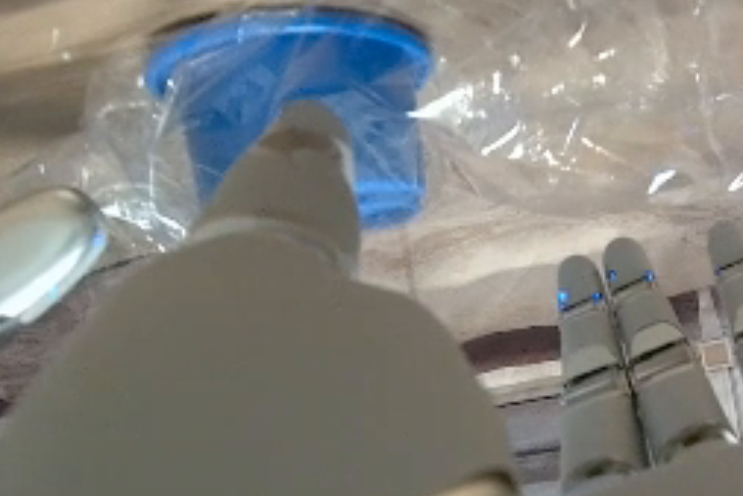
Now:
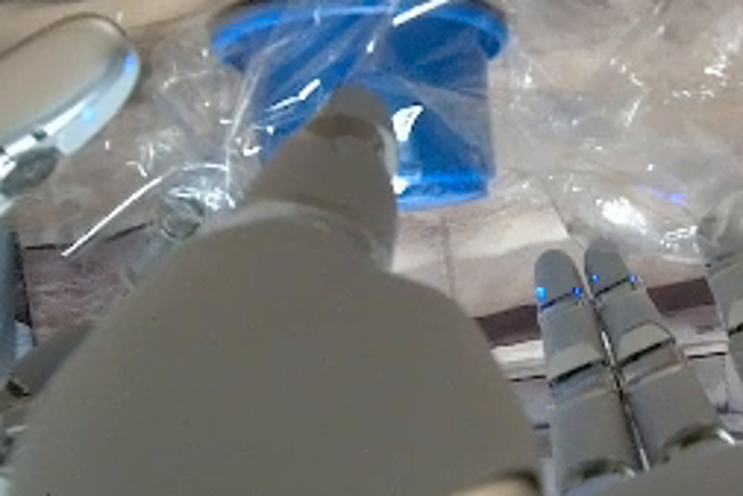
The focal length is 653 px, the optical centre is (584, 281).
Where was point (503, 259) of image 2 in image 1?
[470, 288]
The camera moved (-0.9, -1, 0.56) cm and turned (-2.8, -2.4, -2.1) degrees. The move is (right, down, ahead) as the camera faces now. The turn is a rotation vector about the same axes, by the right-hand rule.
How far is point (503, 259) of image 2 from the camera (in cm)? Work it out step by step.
Same point in image 1: (470, 288)
Lens distortion: small
Without the rotation = (470, 288) rotated by (2.8, 2.4, 2.1) degrees = (498, 252)
Disparity in y = 252 − 259 = -7 px, too small to triangulate
Depth ≈ 69.7 cm
